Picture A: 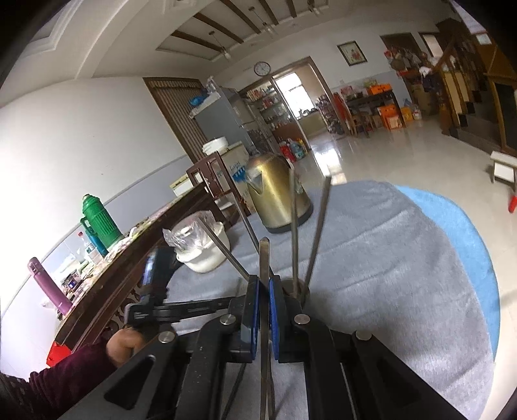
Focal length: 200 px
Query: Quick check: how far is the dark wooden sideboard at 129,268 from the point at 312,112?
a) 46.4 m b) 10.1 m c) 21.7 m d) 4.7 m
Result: d) 4.7 m
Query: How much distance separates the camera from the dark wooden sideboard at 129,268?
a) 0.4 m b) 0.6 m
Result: b) 0.6 m
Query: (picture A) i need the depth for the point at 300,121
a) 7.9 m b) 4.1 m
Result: b) 4.1 m
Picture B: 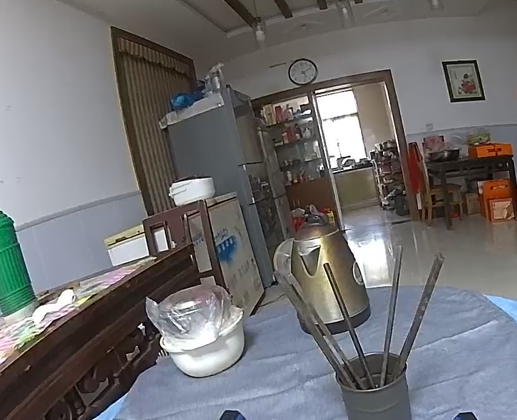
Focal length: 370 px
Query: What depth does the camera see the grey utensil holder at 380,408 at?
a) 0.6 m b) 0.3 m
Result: b) 0.3 m
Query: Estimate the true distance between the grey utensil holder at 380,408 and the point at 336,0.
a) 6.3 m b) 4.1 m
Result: b) 4.1 m
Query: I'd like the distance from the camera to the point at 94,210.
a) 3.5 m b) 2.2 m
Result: b) 2.2 m
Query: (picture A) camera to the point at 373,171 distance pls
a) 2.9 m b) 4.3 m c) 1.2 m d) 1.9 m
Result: d) 1.9 m
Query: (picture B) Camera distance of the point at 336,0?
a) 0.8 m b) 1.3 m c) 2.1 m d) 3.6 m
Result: d) 3.6 m
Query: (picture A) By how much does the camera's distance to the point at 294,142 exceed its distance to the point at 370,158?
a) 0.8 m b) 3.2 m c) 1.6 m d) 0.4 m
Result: c) 1.6 m
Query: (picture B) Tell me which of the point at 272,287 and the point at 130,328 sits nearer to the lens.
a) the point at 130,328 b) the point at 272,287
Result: a) the point at 130,328
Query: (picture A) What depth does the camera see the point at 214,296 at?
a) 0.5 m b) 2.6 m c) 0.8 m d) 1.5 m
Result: a) 0.5 m
